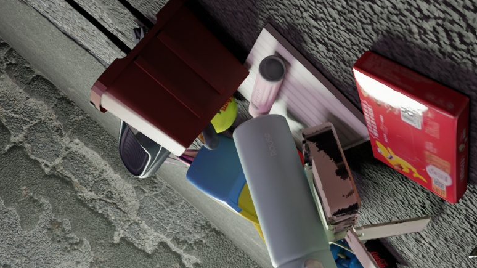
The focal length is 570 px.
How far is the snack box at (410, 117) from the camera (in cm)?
45.0
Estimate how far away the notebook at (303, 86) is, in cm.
61.2
